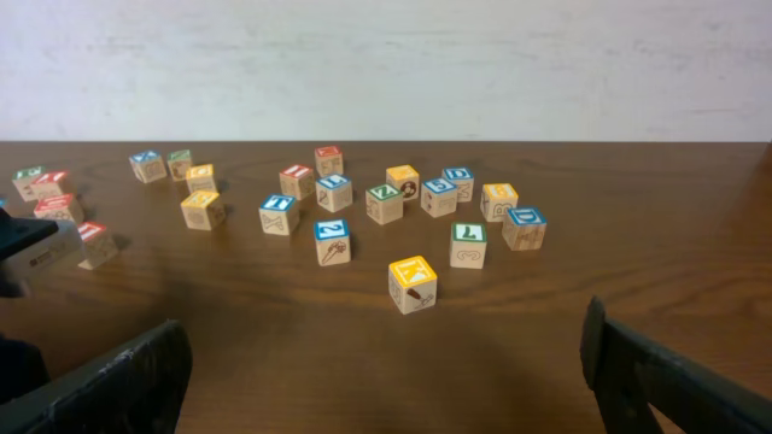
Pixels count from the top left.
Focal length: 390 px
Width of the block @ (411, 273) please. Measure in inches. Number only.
1.6
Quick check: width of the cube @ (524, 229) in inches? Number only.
1.5
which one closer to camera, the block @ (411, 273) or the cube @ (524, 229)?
block
